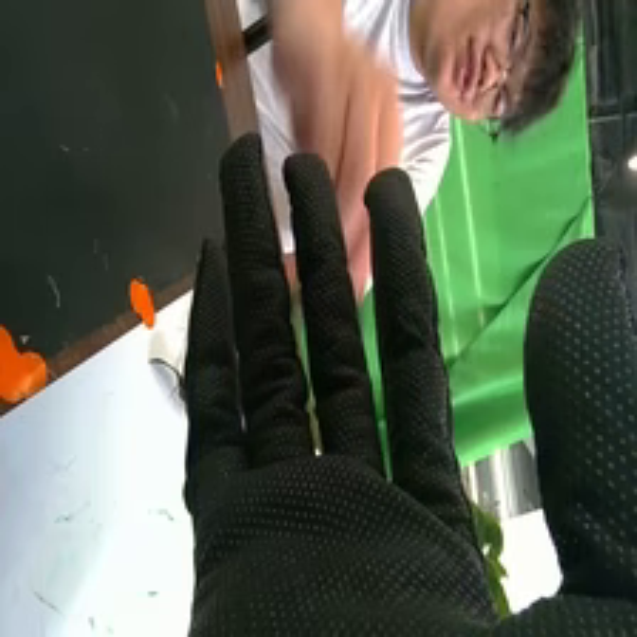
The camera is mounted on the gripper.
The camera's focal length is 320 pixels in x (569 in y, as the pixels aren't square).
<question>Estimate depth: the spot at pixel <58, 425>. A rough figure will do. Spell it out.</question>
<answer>Fifteen centimetres.</answer>
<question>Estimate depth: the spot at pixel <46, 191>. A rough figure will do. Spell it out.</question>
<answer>Sixteen centimetres.</answer>
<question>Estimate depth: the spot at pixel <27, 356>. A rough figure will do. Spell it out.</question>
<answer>Fourteen centimetres.</answer>
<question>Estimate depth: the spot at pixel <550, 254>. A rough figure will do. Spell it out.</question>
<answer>One hundred forty-three centimetres.</answer>
